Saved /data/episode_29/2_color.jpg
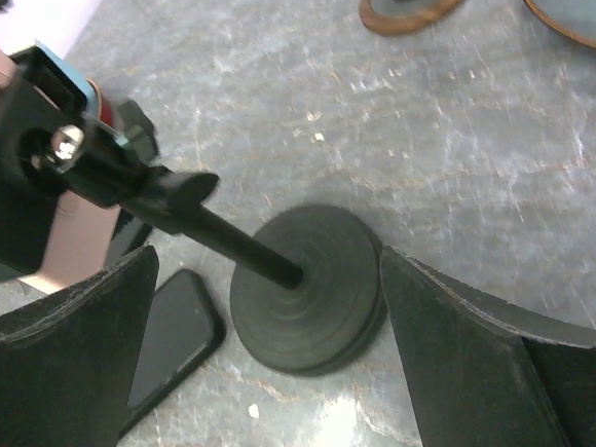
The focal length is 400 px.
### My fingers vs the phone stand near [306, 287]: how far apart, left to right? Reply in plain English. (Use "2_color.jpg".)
With respect to the gripper tips, the lateral displacement of the phone stand near [306, 287] is 0.023 metres right.

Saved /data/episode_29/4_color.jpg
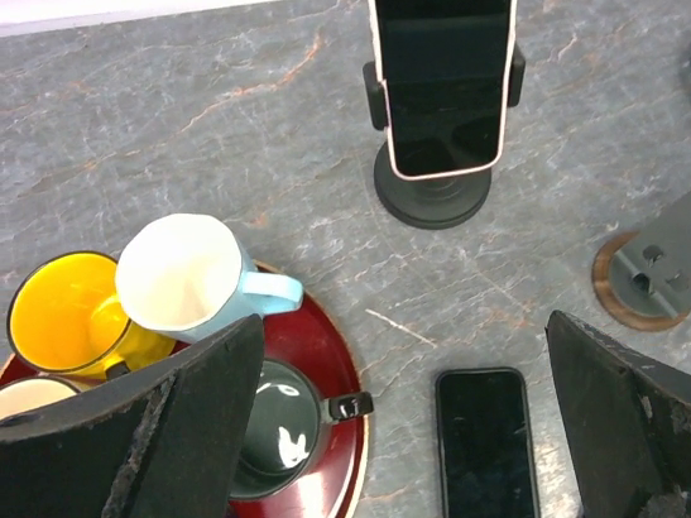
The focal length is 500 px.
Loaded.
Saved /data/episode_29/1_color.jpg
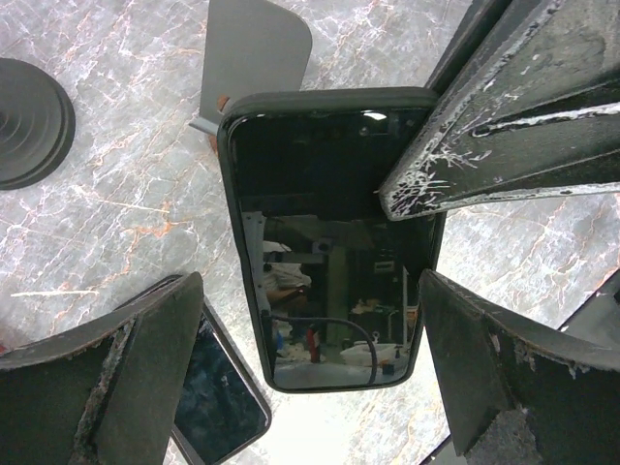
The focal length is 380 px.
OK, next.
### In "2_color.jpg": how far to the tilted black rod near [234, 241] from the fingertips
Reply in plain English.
The gap from the gripper tips to the tilted black rod near [234, 241] is around 0.048 metres.

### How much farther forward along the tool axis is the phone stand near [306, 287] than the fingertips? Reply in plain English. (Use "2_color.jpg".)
The forward distance from the fingertips along the approach axis to the phone stand near [306, 287] is 0.042 metres.

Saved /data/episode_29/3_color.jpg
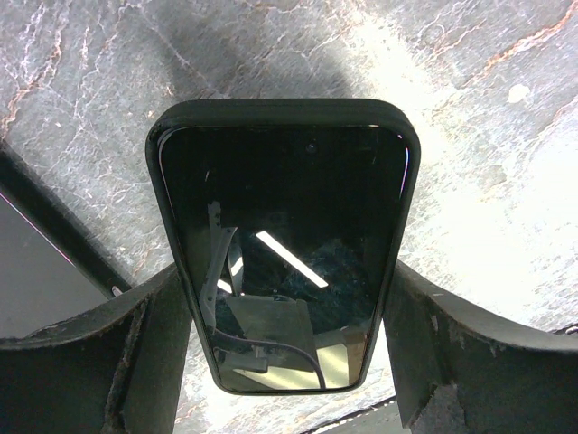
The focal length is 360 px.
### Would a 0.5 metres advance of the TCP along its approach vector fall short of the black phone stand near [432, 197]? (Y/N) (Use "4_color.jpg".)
N

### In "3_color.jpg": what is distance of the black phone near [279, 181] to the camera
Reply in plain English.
The distance between the lens and the black phone near [279, 181] is 0.098 metres.

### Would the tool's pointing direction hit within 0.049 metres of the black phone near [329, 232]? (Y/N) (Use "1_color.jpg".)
Y

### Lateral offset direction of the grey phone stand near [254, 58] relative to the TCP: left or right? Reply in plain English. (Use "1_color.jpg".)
In the photo, the grey phone stand near [254, 58] is found to the left of the gripper.

